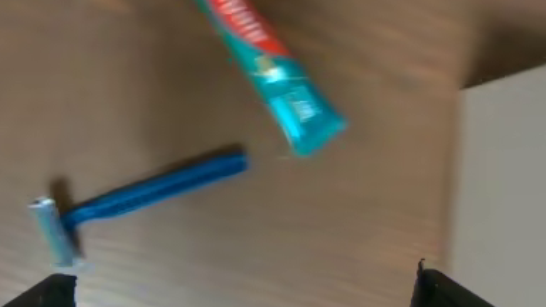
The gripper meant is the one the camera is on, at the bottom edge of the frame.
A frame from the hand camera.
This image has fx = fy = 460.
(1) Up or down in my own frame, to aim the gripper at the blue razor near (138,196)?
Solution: Down.
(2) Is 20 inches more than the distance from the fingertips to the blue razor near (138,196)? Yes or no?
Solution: Yes.
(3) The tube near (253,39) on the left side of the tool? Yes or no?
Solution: No.
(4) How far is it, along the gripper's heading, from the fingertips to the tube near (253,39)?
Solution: 18.7 centimeters.
